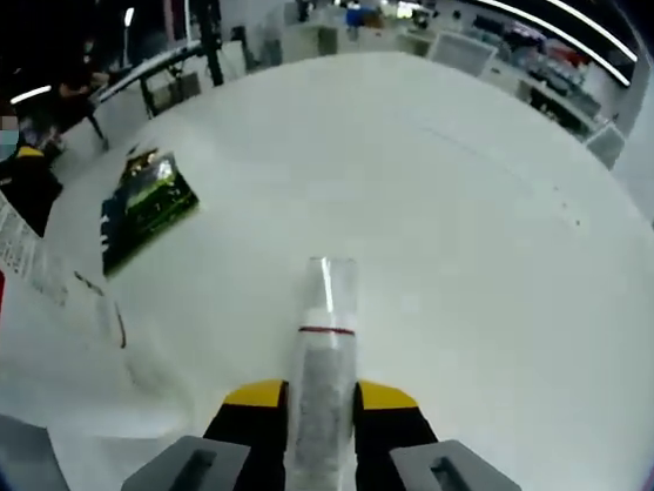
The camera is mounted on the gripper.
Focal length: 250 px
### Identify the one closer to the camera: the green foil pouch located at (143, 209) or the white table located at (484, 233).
The white table is nearer.

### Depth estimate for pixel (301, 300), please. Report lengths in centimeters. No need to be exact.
About 15 cm from the camera.

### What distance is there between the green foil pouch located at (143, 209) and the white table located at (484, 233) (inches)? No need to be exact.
Close to 13 in.

